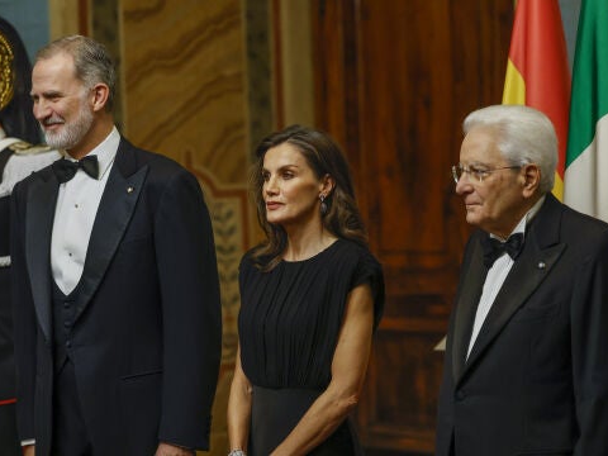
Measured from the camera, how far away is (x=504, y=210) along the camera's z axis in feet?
16.9

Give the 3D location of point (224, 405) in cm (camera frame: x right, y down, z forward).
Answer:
(-37, 82, 1156)

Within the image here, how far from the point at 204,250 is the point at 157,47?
5.34 metres

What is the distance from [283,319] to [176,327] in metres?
0.28

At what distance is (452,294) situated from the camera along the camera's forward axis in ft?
35.9

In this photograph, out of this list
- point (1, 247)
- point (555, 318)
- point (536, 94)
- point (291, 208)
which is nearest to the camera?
point (555, 318)

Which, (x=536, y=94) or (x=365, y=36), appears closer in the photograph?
(x=536, y=94)

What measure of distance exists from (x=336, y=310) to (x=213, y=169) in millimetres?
5792

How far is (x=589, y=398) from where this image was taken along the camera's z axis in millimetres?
4826

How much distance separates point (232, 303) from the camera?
11.6m

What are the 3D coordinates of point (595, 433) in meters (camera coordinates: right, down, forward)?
(0.56, 0.39, 4.81)

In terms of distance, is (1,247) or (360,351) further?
(1,247)

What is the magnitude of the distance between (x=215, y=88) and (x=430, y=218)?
1240mm

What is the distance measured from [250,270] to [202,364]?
0.47 m

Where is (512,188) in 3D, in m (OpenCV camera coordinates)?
(0.43, -0.08, 5.12)

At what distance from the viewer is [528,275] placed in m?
5.06

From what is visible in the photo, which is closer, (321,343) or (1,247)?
(321,343)

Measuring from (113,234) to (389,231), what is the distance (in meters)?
5.63

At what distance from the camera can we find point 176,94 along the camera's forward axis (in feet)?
36.9

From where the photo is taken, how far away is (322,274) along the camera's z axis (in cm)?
583

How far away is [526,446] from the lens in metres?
4.97

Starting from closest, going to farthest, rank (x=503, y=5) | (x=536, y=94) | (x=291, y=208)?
(x=291, y=208) → (x=536, y=94) → (x=503, y=5)

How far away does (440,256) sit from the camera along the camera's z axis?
11.0 meters
